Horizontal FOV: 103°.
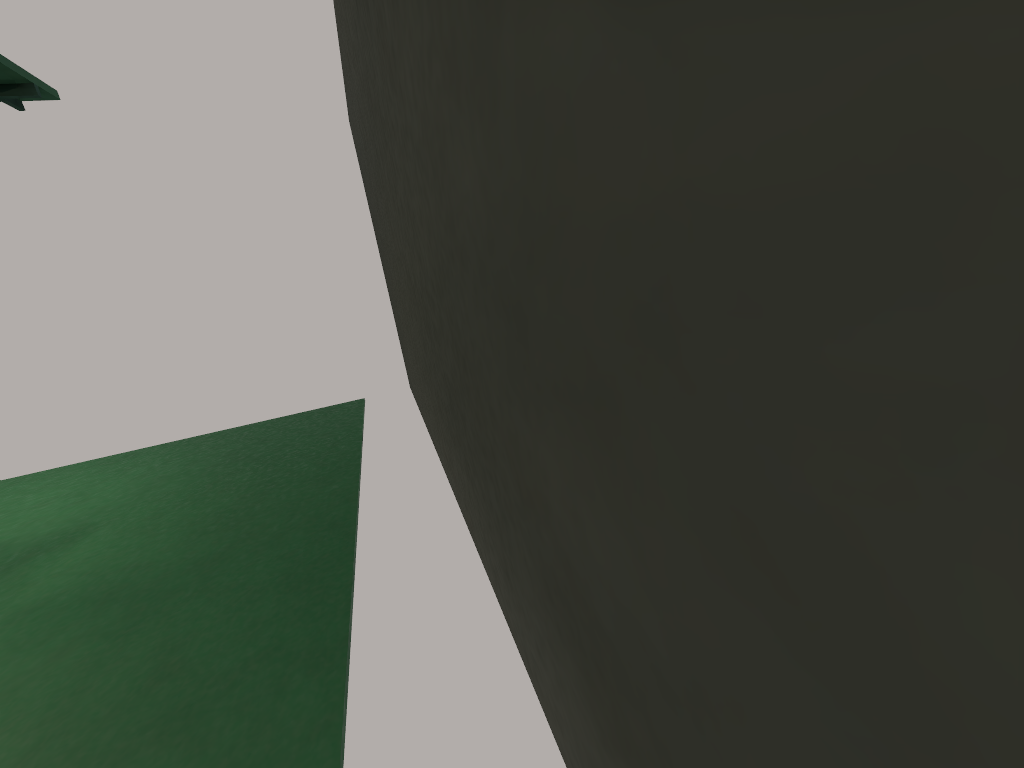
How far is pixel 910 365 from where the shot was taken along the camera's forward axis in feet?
0.80

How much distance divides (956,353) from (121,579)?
4.73 m

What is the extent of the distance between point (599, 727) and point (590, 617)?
0.37m

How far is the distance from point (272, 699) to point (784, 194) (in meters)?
2.79

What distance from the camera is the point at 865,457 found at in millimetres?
280

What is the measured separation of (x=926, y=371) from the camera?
9.33 inches

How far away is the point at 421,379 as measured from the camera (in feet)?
14.19

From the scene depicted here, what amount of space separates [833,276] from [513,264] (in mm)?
642

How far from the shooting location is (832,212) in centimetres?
26.5

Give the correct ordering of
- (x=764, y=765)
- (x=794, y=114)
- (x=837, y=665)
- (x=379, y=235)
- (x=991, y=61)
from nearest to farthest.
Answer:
(x=991, y=61)
(x=794, y=114)
(x=837, y=665)
(x=764, y=765)
(x=379, y=235)

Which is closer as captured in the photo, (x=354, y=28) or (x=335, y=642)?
(x=335, y=642)

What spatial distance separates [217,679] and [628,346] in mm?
2899

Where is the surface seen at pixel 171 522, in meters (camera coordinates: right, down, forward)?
(-3.344, 1.360, 4.032)

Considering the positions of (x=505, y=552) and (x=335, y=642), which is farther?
(x=335, y=642)

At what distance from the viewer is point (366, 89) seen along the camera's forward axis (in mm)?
2891

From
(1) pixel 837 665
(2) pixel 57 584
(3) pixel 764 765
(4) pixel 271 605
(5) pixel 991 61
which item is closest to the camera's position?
(5) pixel 991 61

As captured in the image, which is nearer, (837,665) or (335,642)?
(837,665)

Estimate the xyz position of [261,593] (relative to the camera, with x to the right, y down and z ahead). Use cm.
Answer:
(-171.3, 143.3, 280.8)

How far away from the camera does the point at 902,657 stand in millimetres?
287

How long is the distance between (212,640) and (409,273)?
2.62 meters

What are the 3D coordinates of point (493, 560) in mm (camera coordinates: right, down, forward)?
(-99, 943, 2194)

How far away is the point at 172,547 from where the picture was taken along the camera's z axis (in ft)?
11.72

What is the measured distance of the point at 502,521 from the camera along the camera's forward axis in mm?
1666
